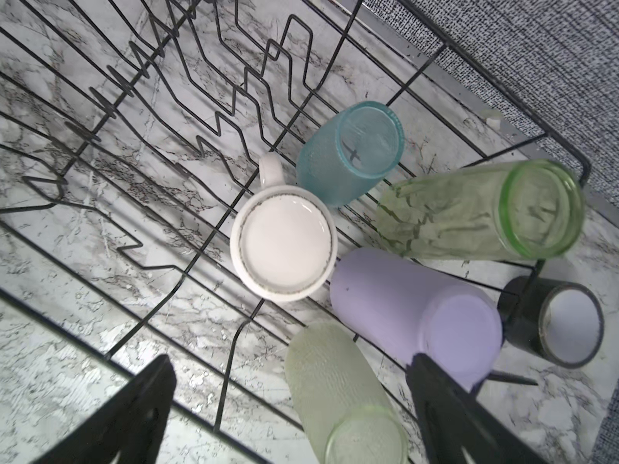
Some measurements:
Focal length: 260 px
1. Which way is the black tape roll at 557,321, left or right of the gripper jaws?
right
2. Which way is the handle at 271,170, left or right of the gripper jaws?
left
3. Tell me how much farther the gripper must advance to line up with the black tape roll at 557,321.
172 millimetres
4. How far is the handle at 271,170 beyond where the jaws currently end, along the gripper axis?
146 millimetres
